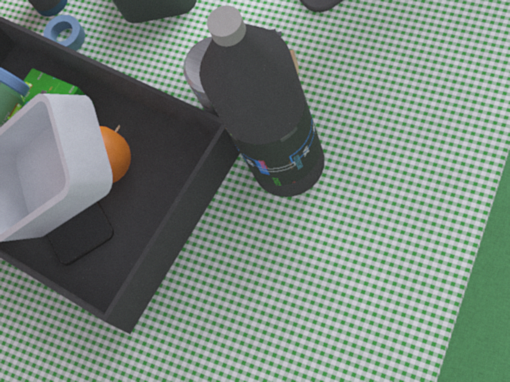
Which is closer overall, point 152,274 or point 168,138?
point 152,274

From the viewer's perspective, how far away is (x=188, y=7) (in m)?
1.03

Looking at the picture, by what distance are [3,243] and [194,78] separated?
329mm

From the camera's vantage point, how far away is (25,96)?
98.9 cm

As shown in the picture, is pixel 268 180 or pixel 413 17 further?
pixel 413 17

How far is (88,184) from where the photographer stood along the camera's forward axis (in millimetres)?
792

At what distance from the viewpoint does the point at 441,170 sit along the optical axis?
0.89 metres

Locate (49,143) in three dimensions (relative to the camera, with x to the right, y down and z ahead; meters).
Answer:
(-0.234, -0.054, 0.884)

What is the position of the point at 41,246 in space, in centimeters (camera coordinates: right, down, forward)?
(-26.4, 6.8, 95.8)

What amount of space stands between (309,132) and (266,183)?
0.320 feet

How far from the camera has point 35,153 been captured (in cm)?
90.6

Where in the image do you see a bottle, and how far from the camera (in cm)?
(261, 103), 69.9 cm

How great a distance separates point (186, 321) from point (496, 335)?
922 mm

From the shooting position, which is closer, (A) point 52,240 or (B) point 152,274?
(B) point 152,274

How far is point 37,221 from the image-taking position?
2.753ft

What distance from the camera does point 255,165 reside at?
0.84 metres

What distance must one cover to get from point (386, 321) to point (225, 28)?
0.38 m

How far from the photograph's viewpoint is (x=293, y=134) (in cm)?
78.0
